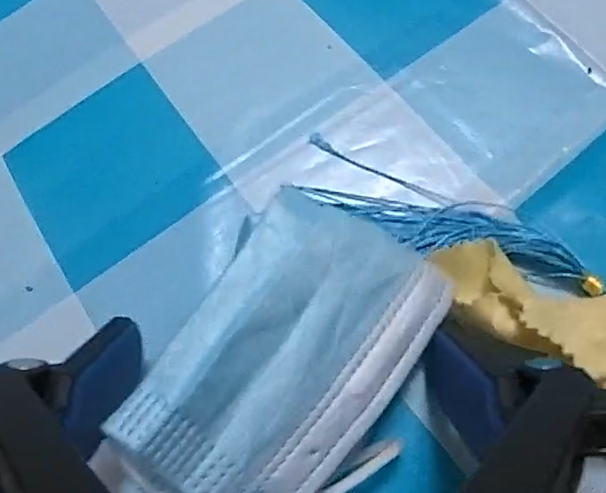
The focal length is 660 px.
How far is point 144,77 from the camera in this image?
0.206 m

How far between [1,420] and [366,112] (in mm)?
145

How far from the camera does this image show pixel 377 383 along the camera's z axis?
0.145 m

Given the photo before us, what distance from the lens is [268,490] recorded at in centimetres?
13.3

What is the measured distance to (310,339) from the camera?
0.459 feet

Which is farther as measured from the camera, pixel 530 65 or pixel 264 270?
pixel 530 65

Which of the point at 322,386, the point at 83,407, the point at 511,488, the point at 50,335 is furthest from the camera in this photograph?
the point at 50,335

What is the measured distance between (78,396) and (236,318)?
36 millimetres

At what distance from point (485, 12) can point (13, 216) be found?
0.548 ft

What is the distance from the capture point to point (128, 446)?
0.121 meters

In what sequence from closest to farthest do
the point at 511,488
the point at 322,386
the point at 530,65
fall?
the point at 511,488
the point at 322,386
the point at 530,65

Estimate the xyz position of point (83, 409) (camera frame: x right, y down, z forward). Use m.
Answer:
(-0.040, 0.031, 0.116)

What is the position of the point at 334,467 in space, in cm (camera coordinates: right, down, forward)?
(0.7, 4.9, 14.0)

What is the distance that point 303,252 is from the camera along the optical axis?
0.144m

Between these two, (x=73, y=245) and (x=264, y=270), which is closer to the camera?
(x=264, y=270)

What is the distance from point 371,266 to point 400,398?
0.128ft

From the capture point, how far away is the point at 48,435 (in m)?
0.080

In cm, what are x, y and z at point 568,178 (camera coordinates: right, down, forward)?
(7.8, -1.9, 18.4)

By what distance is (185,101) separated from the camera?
20.2 cm

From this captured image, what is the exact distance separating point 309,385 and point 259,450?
1.7cm

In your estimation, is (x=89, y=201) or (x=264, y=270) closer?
(x=264, y=270)

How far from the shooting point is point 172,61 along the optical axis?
0.208 m

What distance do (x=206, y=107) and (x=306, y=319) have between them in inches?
3.51
